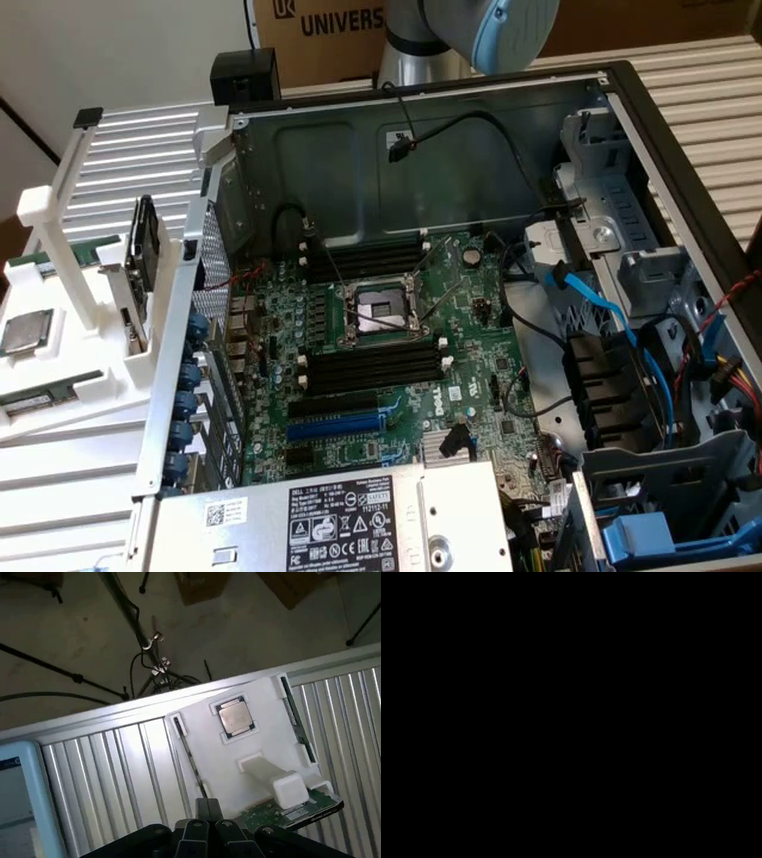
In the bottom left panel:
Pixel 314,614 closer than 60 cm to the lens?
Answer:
no
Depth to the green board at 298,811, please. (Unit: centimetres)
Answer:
30.2
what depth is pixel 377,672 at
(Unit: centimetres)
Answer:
37.7
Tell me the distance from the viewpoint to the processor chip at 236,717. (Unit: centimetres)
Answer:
34.7
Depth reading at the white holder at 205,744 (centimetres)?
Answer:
35.9
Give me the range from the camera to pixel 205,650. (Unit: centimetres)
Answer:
119.9
